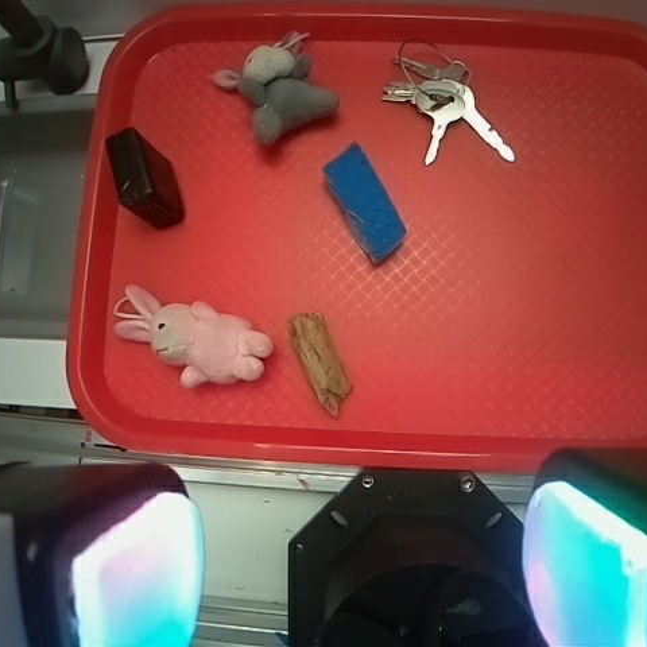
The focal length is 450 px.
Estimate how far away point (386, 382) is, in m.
0.283
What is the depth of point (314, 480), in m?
0.283
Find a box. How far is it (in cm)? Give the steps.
Location: (144, 178)
Endpoints: (128, 128), (159, 228)
Span in pixels = √((159 − 128)² + (228 − 128)²) = 105 px
True span ≈ 6.3 cm
Depth = focal length × true span / span in pixels = 450 × 6.3 / 105 = 27.0 cm
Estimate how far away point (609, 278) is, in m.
0.284
